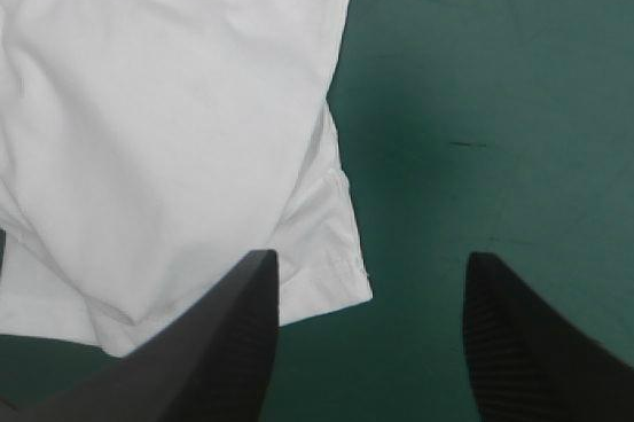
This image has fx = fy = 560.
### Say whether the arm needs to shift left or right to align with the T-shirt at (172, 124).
Left

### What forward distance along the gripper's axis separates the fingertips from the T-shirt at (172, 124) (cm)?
12.6 cm

